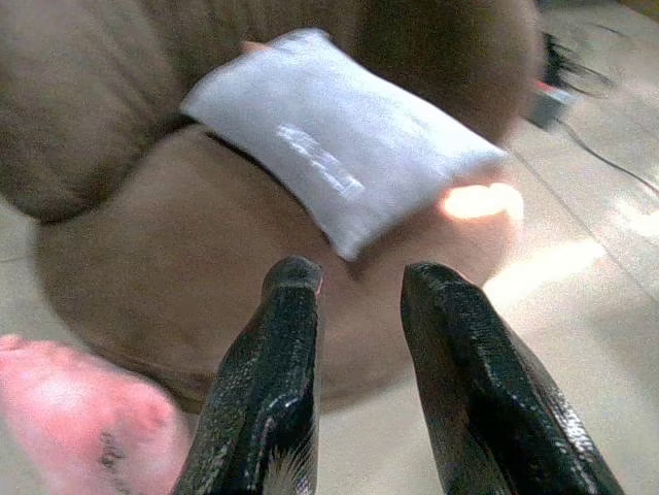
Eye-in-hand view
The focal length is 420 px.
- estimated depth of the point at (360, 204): 42.5 centimeters
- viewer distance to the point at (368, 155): 43.7 centimeters
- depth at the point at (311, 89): 50.6 centimeters
